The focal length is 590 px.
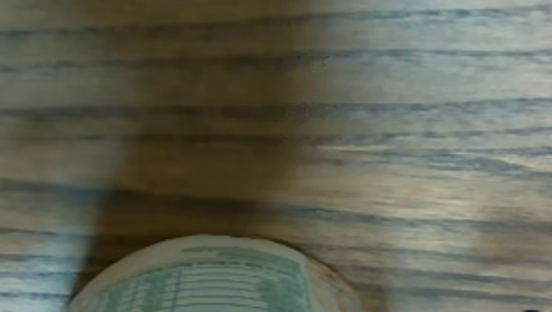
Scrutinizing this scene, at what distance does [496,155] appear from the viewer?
108 mm

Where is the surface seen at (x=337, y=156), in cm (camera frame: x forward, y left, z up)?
(10.7, -1.1, 0.0)

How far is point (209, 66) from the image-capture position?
0.10 metres

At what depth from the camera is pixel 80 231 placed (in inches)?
4.27

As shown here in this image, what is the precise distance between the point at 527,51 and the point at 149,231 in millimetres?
74

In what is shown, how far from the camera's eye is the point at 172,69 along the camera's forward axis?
0.10 metres

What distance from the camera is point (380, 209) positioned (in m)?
0.11

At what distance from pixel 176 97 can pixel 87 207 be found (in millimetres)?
27

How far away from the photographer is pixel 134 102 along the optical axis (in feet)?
0.33

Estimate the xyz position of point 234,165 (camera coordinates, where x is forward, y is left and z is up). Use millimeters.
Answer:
(106, 8, -2)

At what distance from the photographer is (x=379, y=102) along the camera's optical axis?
0.341 feet

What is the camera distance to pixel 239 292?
92mm

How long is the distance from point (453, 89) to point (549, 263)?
0.04m

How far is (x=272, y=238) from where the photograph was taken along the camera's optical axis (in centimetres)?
11.1

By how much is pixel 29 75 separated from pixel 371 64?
5.9cm

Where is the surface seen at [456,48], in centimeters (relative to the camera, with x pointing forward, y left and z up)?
(10.2, -3.1, 1.8)
